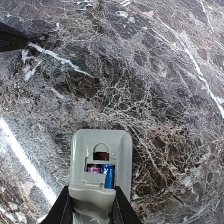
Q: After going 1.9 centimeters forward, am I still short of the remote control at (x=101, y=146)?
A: yep
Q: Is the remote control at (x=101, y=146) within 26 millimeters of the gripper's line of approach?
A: yep
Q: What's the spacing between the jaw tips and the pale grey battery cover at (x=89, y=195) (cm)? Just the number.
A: 1.1
